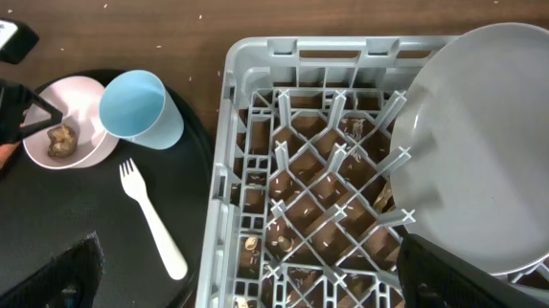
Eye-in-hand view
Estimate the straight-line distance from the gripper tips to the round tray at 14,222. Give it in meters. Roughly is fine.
0.43 meters.
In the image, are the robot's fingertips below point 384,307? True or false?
False.
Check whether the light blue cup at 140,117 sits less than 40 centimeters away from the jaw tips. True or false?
True.
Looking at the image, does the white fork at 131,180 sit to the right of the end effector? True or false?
False.
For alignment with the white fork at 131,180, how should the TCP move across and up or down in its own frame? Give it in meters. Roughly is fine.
Left: 0.14 meters, then down: 0.14 meters.
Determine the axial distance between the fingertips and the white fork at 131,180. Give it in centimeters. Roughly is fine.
25 centimeters.
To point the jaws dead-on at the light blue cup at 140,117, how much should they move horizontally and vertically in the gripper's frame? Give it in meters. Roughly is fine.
Left: 0.13 meters, then down: 0.06 meters.
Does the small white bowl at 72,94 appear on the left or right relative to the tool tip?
Left.
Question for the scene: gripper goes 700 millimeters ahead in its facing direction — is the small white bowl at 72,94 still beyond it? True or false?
False.
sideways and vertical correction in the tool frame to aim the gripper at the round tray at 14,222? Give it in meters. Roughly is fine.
Left: 0.30 meters, then down: 0.19 meters.
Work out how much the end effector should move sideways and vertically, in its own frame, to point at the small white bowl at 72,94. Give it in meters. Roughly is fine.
Left: 0.23 meters, then down: 0.05 meters.
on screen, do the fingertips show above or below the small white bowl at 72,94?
Below.
